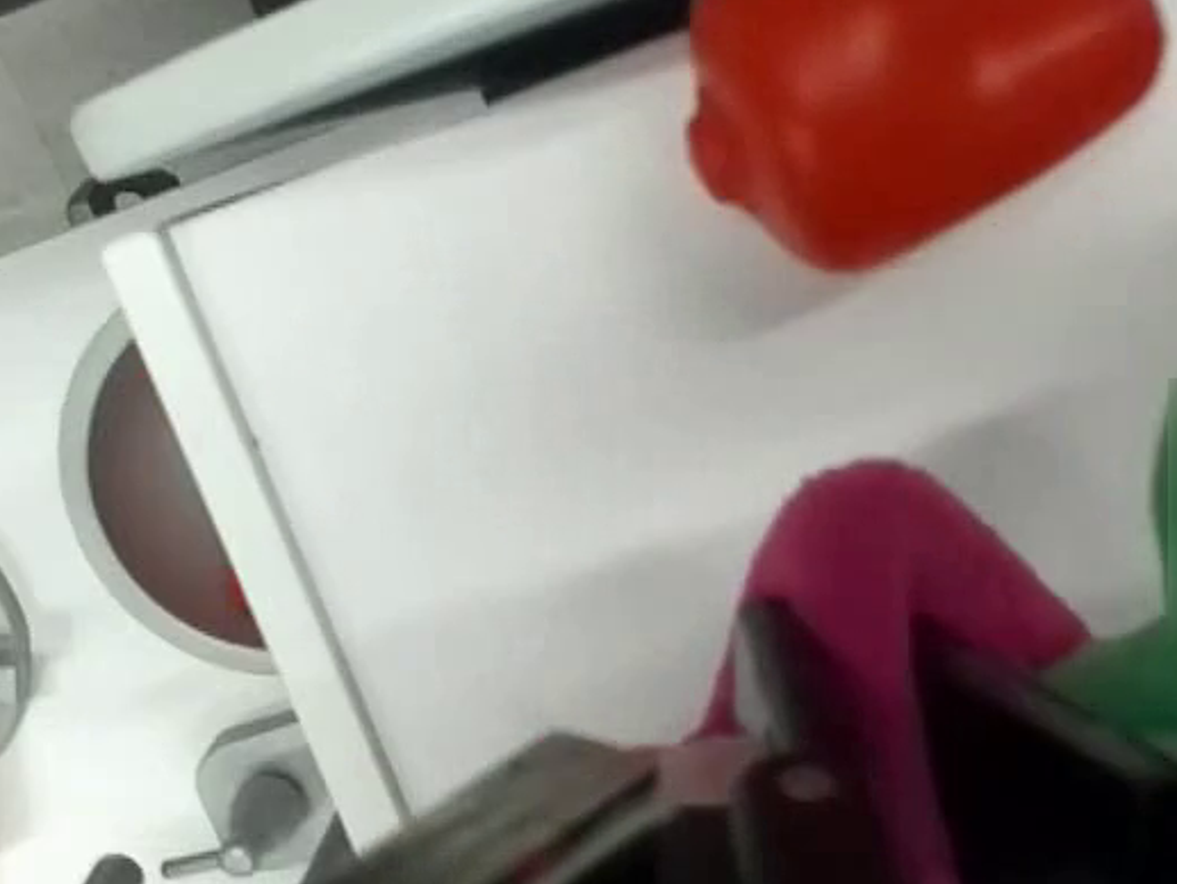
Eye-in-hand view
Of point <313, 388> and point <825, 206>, point <313, 388> is lower.
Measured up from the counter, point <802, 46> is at 3.4 centimetres.
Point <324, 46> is 3.6 centimetres above the counter.
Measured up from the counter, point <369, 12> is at 3.9 centimetres.
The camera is 21.7 centimetres above the counter.
